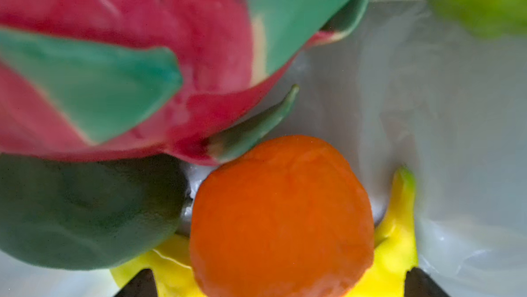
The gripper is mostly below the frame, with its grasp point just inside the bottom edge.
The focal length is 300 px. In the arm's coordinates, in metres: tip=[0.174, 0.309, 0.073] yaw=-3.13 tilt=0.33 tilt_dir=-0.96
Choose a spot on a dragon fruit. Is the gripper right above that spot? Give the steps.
Dragon fruit: at (97, 2)
Spot straight below the gripper: (277, 281)
Offset right in the picture ≈ -0.024 m
Offset up in the picture ≈ 0.075 m
Picture right, in the arm's axes = (cos(yaw), sin(yaw)) = (cos(-3.13), sin(-3.13)) = (-1.000, -0.012)
Picture up, in the arm's axes = (-sin(yaw), cos(yaw)) = (0.012, -1.000)
Move = offset right × picture right + offset up × picture up = -0.024 × (-1.000, -0.012) + 0.075 × (0.012, -1.000) = (0.025, -0.075) m
Target = tip + move = (0.174, 0.309) + (0.025, -0.075) = (0.199, 0.234) m
Length of the move = √(0.025² + (-0.075)²) = 0.079 m
Lined up (within 0.02 m)? 0.079 ≥ 0.02, so no
